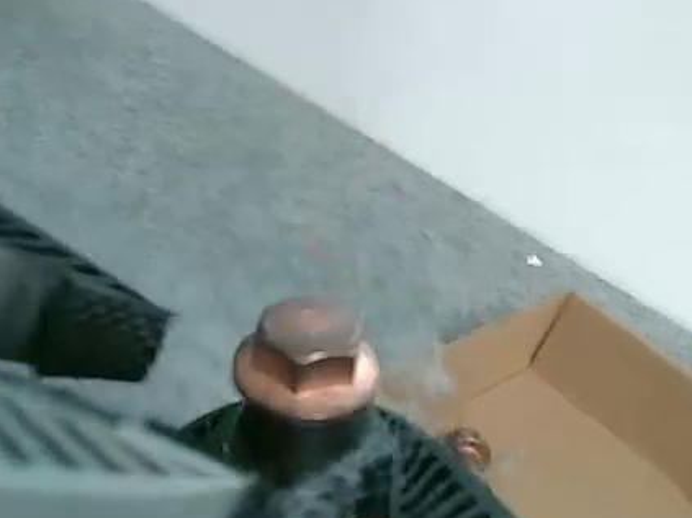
At what distance from the camera does the point at (x=534, y=232) appear, in centimetres? Round it. Answer: 50
Camera-to-point at (x=233, y=278) range, in centimetres? Round it. Answer: 37
Depth reading at the point at (x=499, y=399), in centimetres? Round it. Answer: 35
Which is farther from the spot the photo was taken from, the point at (x=357, y=473) or the point at (x=650, y=66)? Answer: point at (x=650, y=66)
Find the depth of the point at (x=296, y=190). Answer in centimetres. Round it. Answer: 46
Estimate the distance from the camera to the point at (x=419, y=255). Answer in centimetres. Round it. Answer: 44
